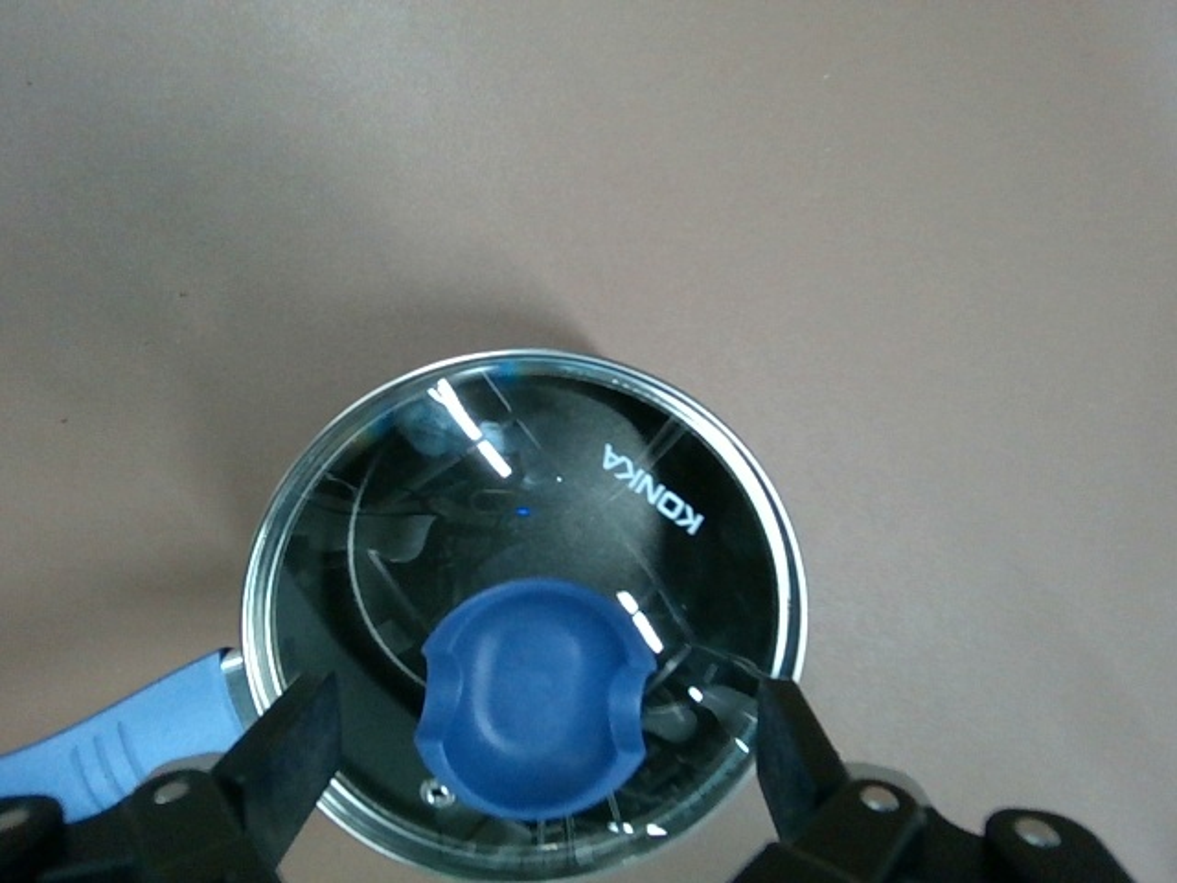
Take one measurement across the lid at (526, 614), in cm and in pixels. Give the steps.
True size ≈ 16.6 cm
Endpoints: (385, 386), (667, 842)
Size in pixels = √((667 - 385)² + (842 - 386)²) = 536 px
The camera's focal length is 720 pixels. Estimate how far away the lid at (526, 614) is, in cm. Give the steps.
Depth = focal length · true size / size in pixels = 720 · 16.6 / 536 = 22.3 cm
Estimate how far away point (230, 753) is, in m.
0.12
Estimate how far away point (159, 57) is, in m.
0.26
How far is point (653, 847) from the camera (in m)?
0.22
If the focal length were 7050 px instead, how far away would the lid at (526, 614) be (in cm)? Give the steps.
Depth = focal length · true size / size in pixels = 7050 · 16.6 / 536 = 218.3 cm
